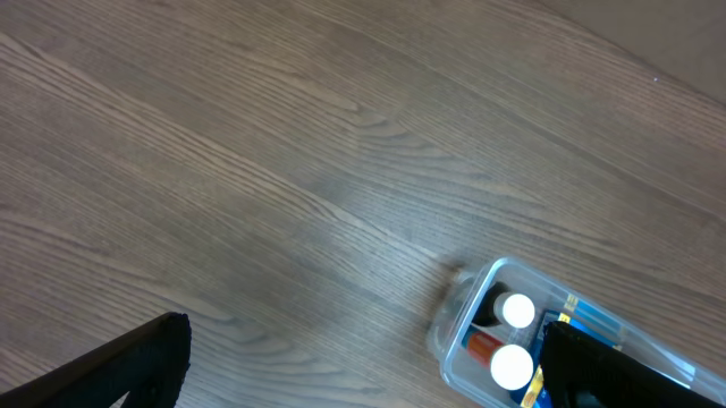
The lateral move that lines the hand up with the container located at [546, 288] is 18.1 centimeters right.
Along the gripper's own axes, the white cap located at [513, 364] is offset from the fingertips by 11.9 centimeters right, 17.1 centimeters down and 13.6 centimeters forward.
The along-axis distance from the fingertips to the container located at [546, 288] works out to 22.1 centimeters.
